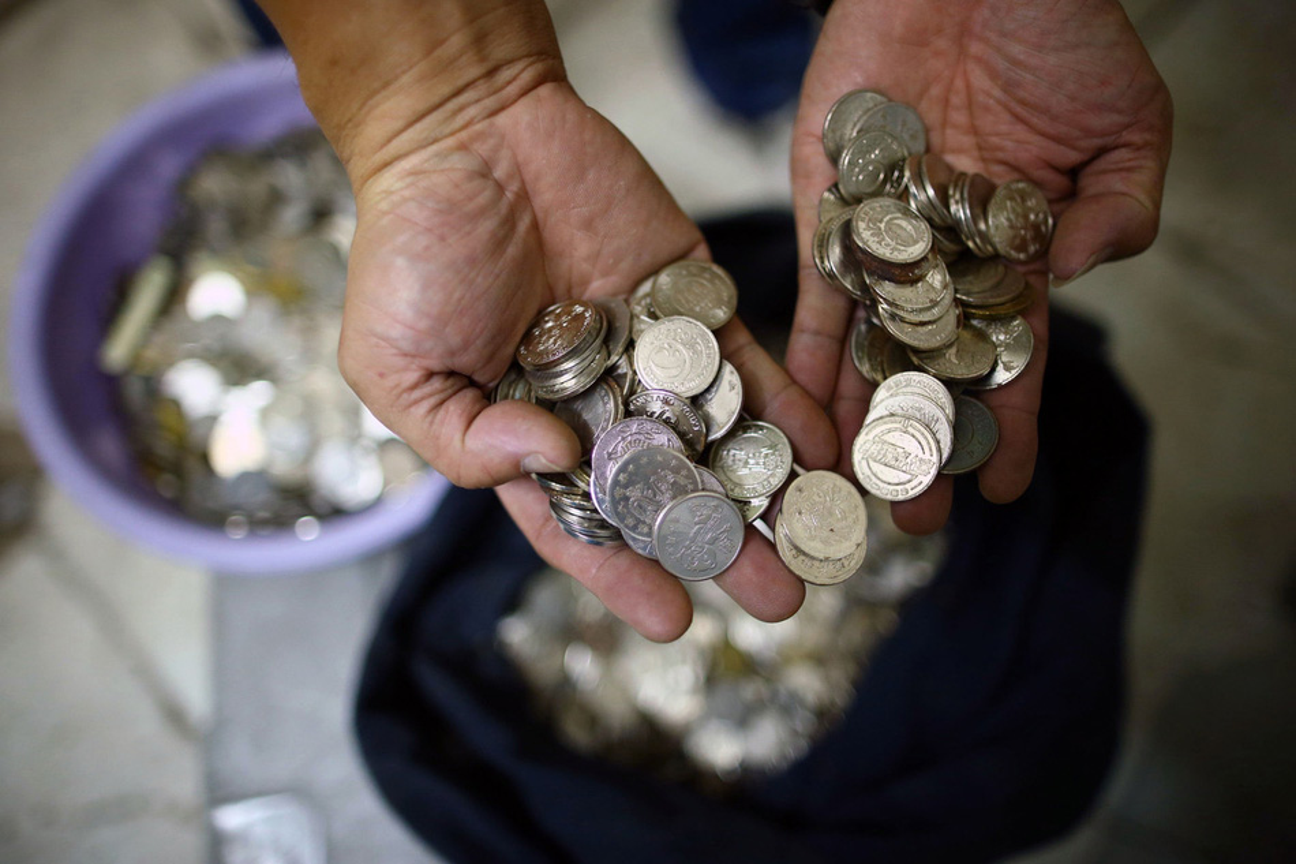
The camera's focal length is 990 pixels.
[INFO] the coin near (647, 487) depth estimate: 0.273 m
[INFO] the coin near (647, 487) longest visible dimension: 0.025 m
